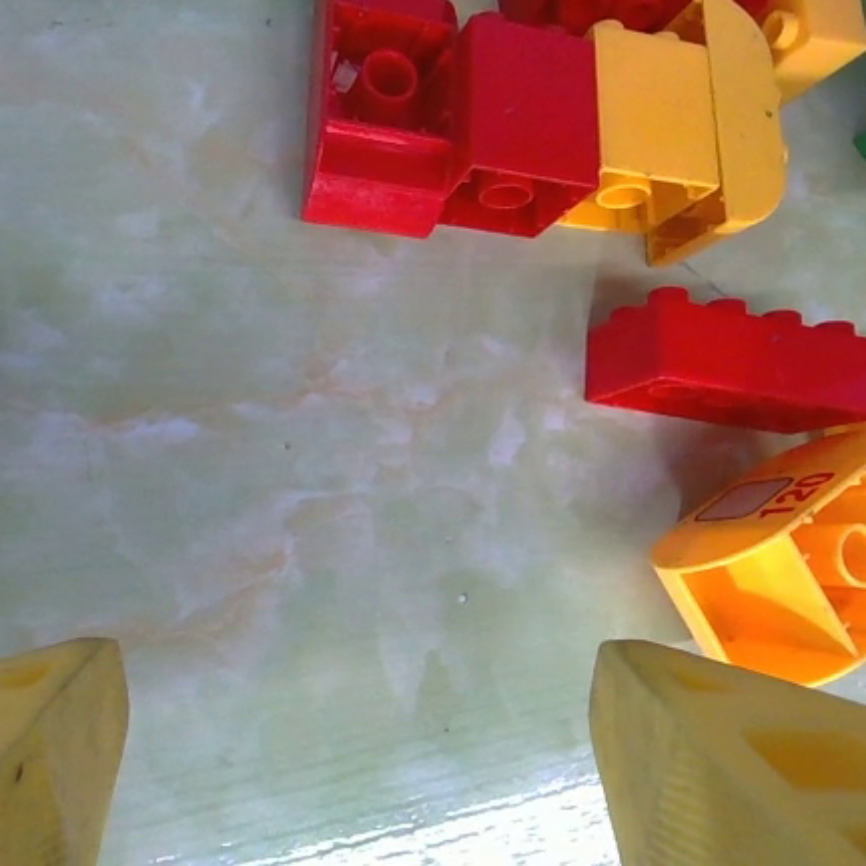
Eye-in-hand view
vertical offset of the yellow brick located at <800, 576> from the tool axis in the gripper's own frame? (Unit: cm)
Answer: Down by 4.0 cm
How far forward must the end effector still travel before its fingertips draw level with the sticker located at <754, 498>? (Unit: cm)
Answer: 8.2 cm
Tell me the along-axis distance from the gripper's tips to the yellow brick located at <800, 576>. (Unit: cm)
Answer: 5.4 cm
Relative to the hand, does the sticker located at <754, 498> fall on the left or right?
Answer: Right
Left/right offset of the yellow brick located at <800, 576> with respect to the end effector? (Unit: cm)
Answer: Right by 9.1 cm
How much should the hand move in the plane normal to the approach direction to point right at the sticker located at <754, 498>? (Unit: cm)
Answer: Right by 9.3 cm, then down by 4.1 cm
